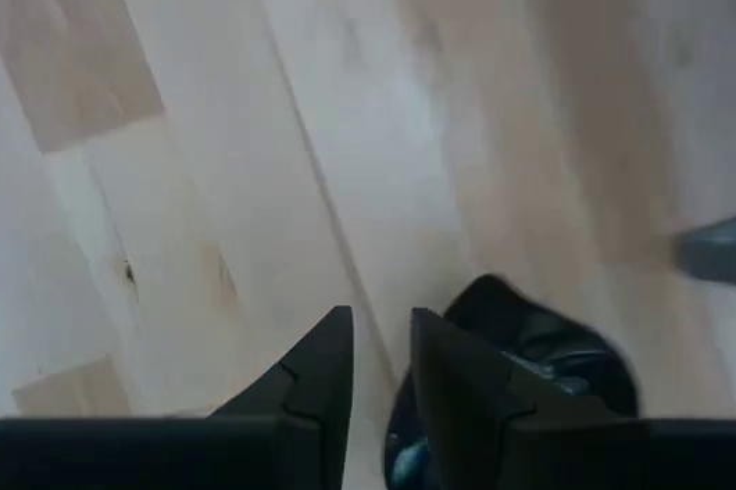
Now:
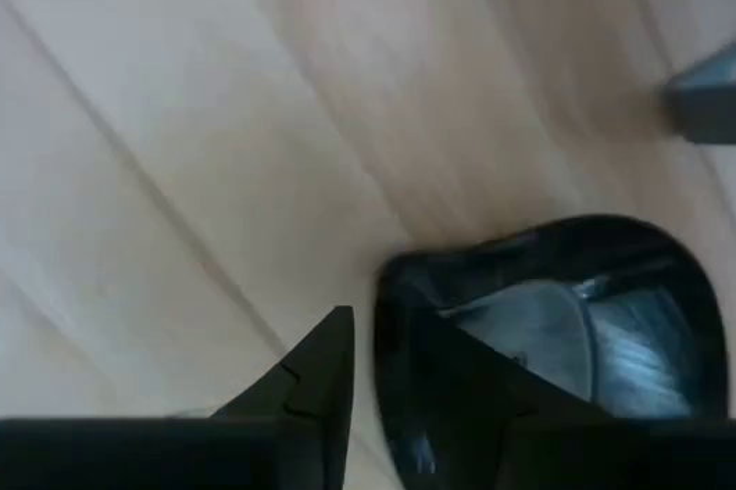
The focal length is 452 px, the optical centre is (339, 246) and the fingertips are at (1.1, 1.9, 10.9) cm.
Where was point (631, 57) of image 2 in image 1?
[654, 213]
